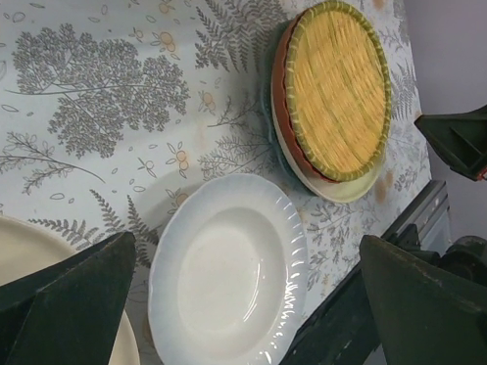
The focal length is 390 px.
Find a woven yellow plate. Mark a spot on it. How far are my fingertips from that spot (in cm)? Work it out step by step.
Where the fingertips would meet: at (246, 241), depth ≈ 14.9 cm
Woven yellow plate: at (337, 83), depth ≈ 40.1 cm
Ahead = object depth − fingertip depth = 40.1 − 14.9 = 25.2 cm
Right of the fingertips ≈ 9.3 cm
Down from the fingertips ≈ -13.5 cm
Straight-line distance = √(ahead² + right² + down²) = √(25.2² + 9.3² + (-13.5)²) = 30.1 cm
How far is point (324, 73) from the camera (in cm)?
38.6
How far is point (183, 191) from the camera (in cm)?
32.1
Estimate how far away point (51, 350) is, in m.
0.09
